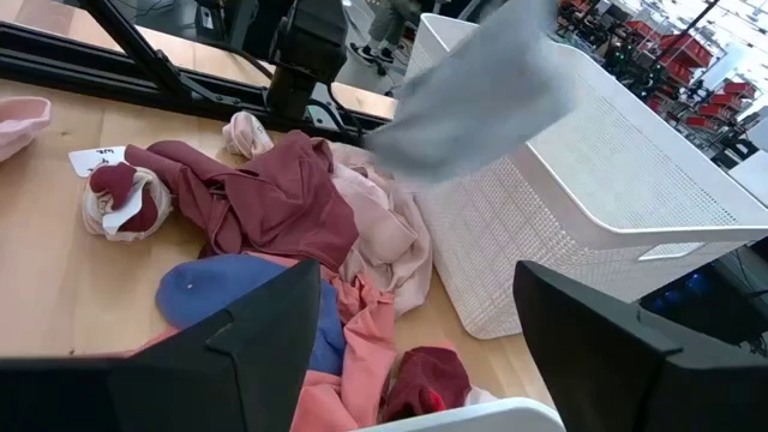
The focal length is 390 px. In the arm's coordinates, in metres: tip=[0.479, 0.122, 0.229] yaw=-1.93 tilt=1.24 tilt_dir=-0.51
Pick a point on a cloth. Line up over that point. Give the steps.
Cloth: pixel (480, 101)
Where the gripper would land: below the image
Error right in the image ≈ 0.054 m
Error up in the image ≈ 0.162 m
Image right, in the arm's axes = (cos(yaw), sin(yaw)) = (cos(-1.93), sin(-1.93)) = (-0.352, -0.936)
Image up, in the arm's axes = (-sin(yaw), cos(yaw)) = (0.936, -0.352)
Move = error right × image right + error up × image up = 0.054 × (-0.352, -0.936) + 0.162 × (0.936, -0.352) = (0.133, -0.108) m
Target = tip + move = (0.479, 0.122) + (0.133, -0.108) = (0.612, 0.014) m
Distance to move = √(0.133² + (-0.108)²) = 0.171 m
Lined up before moving (within 0.02 m)? 0.171 ≥ 0.02, so no
